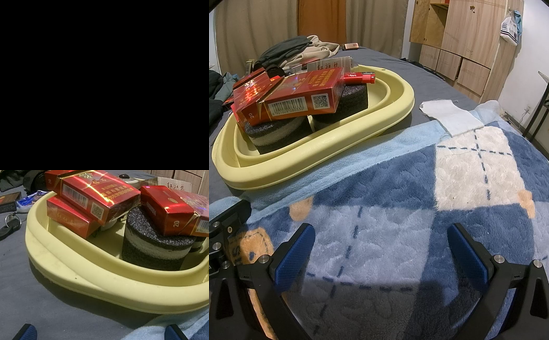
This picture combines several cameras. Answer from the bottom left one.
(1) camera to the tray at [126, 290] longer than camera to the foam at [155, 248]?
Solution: no
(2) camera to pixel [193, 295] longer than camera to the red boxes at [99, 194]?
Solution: no
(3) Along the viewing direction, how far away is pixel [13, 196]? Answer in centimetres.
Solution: 23.8
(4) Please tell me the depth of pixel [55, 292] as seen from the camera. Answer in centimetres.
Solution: 11.8
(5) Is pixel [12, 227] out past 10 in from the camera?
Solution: no
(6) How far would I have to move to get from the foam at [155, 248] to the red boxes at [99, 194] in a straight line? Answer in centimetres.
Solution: 6.1
